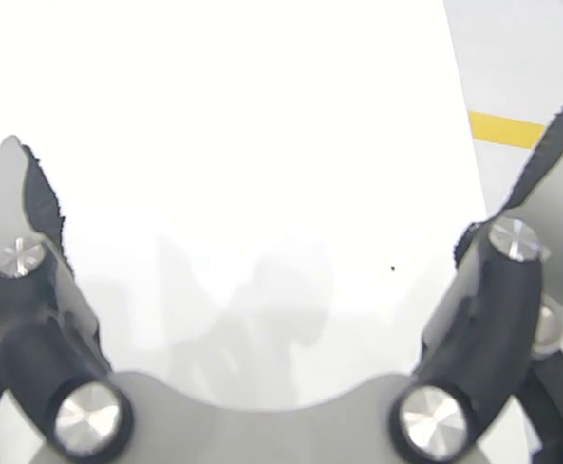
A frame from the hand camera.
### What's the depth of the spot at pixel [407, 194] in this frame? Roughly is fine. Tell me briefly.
Close to 0.25m.

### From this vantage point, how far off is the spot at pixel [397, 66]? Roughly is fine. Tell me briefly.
Somewhere near 0.29m.

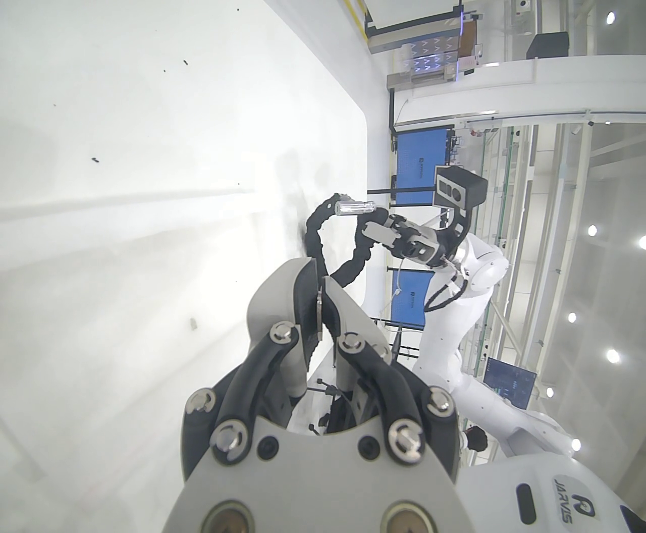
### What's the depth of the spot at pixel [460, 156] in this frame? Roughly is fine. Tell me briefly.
Close to 4.13m.

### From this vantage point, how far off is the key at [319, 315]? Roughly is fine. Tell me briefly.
Somewhere near 0.13m.

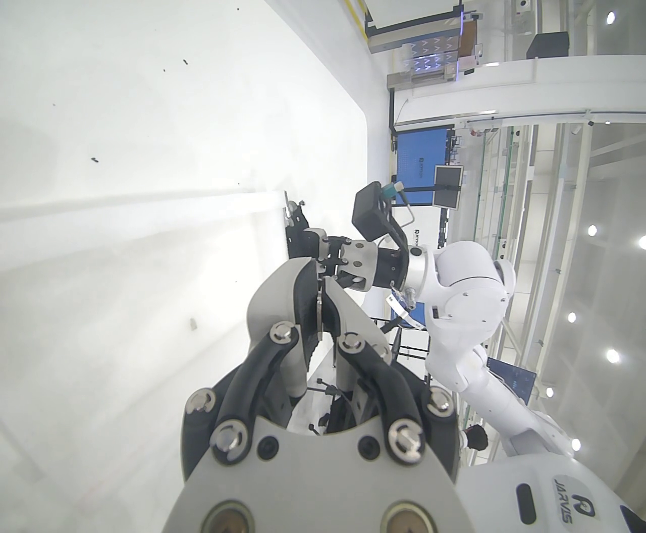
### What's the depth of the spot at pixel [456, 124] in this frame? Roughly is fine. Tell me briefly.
Close to 3.81m.

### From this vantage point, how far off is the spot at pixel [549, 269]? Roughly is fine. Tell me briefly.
Somewhere near 3.96m.

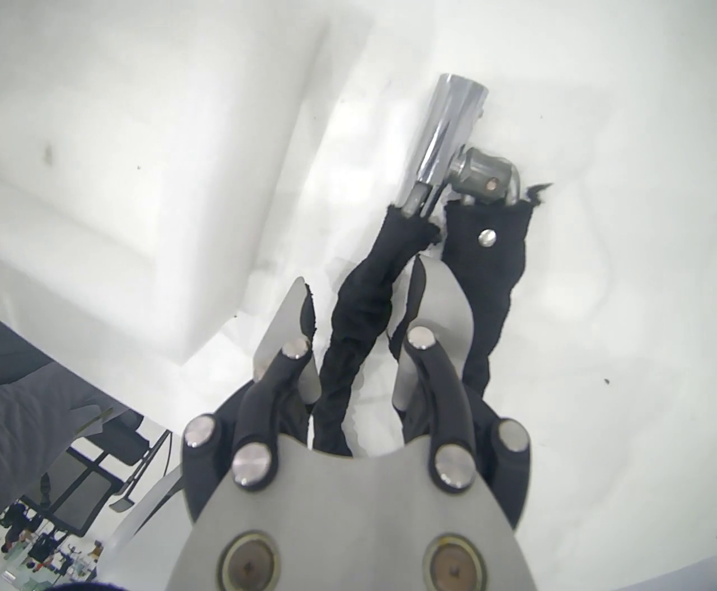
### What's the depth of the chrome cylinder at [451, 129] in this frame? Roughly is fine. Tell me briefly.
Close to 0.09m.

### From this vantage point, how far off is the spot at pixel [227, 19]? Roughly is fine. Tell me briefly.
Somewhere near 0.06m.

